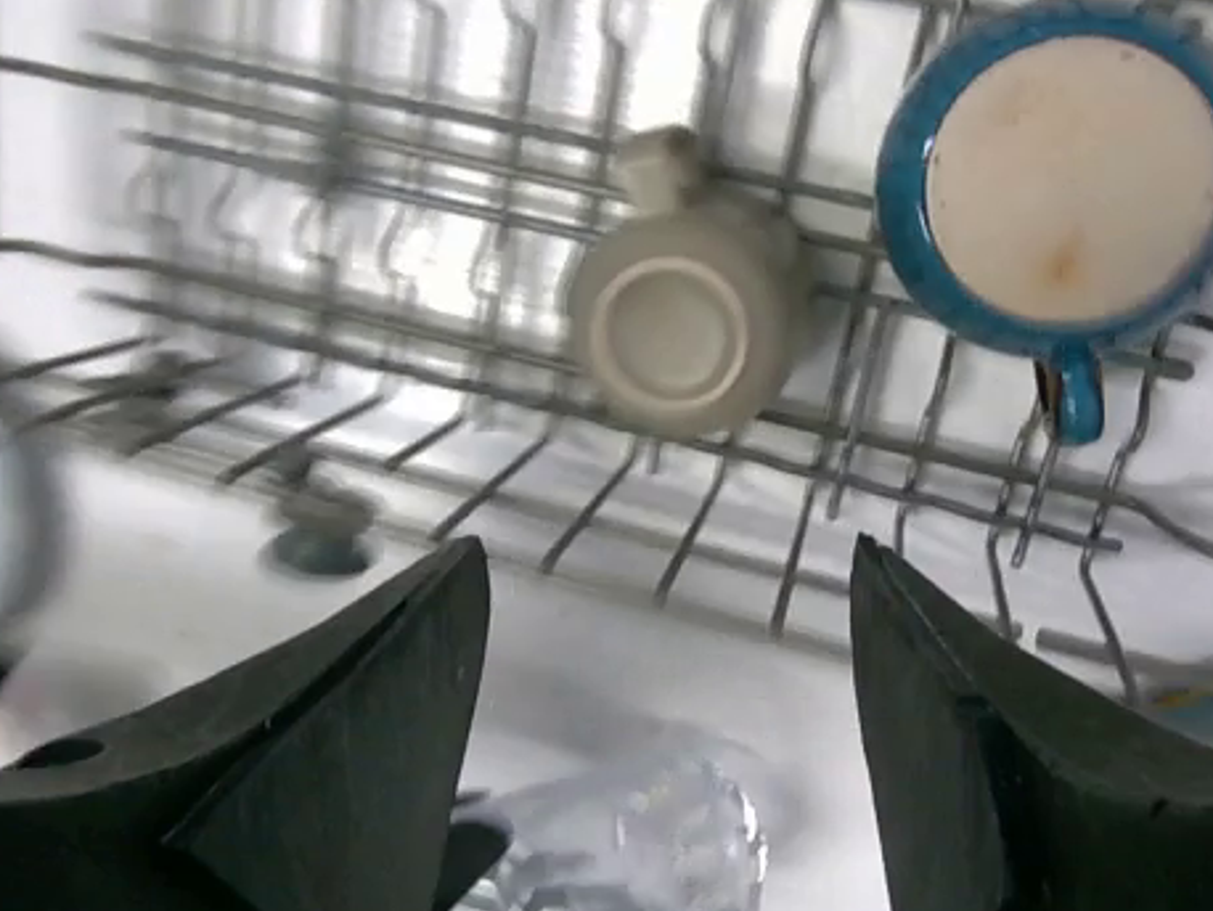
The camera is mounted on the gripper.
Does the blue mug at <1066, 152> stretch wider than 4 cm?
Yes
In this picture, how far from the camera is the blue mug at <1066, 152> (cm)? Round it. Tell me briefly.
The camera is separated from the blue mug at <1066, 152> by 22 cm.
